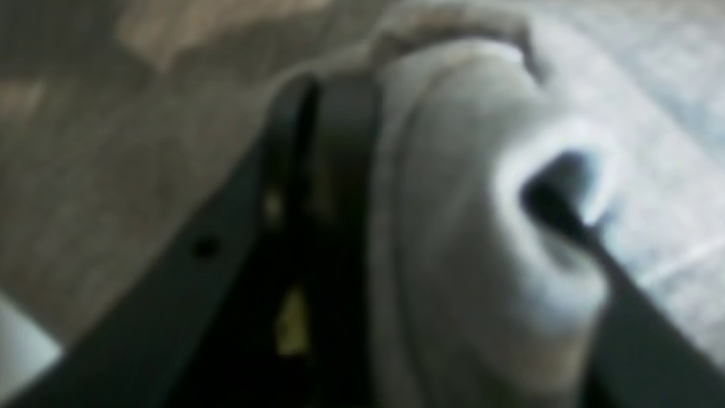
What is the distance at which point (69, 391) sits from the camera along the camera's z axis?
0.07m

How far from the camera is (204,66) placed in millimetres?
134

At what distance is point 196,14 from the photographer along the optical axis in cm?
13.1

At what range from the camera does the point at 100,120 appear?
0.14m

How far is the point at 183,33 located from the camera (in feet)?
0.43

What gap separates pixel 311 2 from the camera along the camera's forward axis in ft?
0.43
